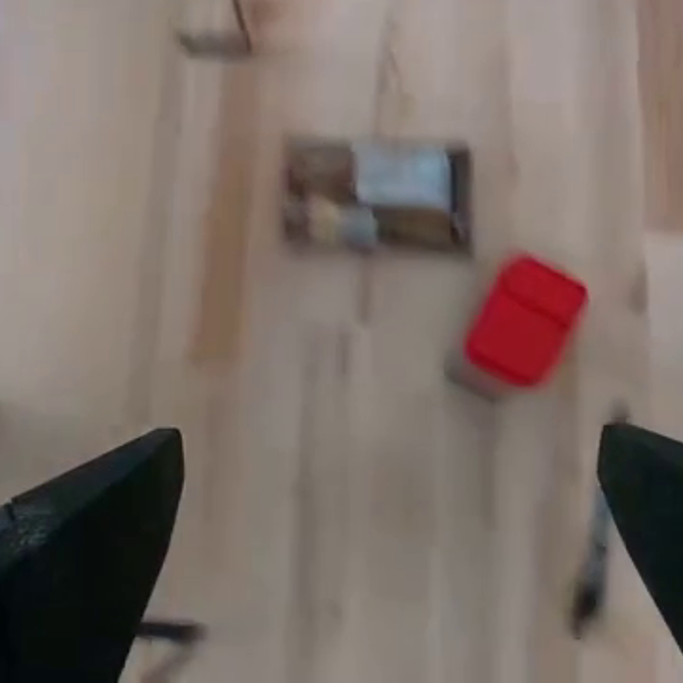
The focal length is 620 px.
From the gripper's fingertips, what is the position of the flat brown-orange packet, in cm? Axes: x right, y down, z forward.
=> (2.5, -11.9, 30.0)
